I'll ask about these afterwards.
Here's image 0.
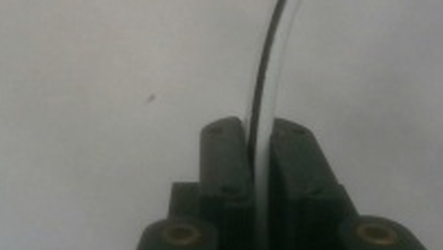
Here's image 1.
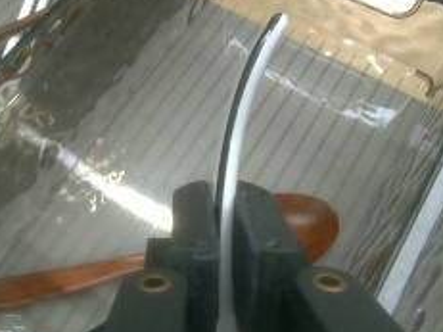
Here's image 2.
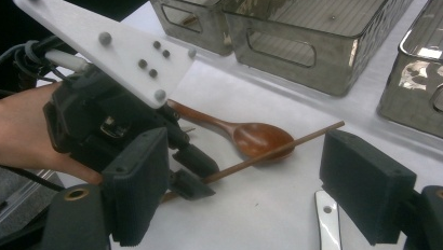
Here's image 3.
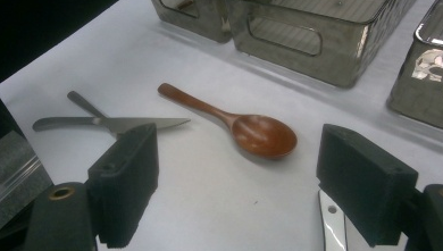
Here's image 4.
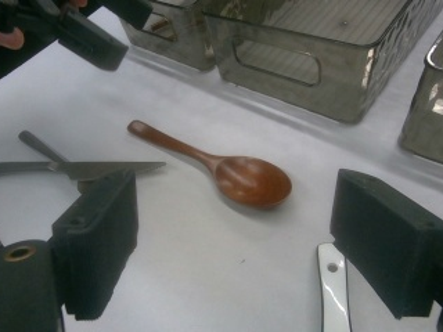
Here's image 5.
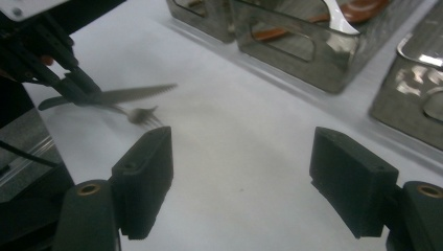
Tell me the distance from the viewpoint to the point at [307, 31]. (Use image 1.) Approximately 27 cm
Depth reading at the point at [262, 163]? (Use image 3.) Approximately 23 cm
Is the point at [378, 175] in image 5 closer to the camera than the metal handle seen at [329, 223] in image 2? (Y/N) Y
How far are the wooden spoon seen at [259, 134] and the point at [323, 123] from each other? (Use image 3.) Approximately 6 cm
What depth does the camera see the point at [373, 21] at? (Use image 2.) Approximately 20 cm
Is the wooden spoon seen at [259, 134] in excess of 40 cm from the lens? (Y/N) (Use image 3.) N
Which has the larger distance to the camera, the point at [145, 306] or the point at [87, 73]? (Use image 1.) The point at [87, 73]
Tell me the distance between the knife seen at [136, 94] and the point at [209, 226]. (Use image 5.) Approximately 18 cm
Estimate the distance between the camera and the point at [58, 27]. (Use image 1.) Approximately 18 cm
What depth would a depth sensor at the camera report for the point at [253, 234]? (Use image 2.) Approximately 20 cm
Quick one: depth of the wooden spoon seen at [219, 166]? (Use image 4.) Approximately 24 cm
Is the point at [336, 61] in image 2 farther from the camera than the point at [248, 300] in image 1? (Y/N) Y
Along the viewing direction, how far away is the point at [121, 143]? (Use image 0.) Approximately 15 cm
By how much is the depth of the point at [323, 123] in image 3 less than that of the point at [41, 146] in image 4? 9 cm
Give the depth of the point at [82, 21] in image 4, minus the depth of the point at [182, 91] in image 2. -14 cm
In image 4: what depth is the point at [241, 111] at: Approximately 29 cm
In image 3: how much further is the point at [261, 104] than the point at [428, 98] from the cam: Approximately 7 cm
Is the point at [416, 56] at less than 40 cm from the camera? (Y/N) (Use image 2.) Y
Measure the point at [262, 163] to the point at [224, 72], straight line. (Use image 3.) Approximately 13 cm
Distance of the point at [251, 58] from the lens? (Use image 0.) Approximately 15 cm
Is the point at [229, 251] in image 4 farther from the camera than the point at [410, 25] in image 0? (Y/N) Y
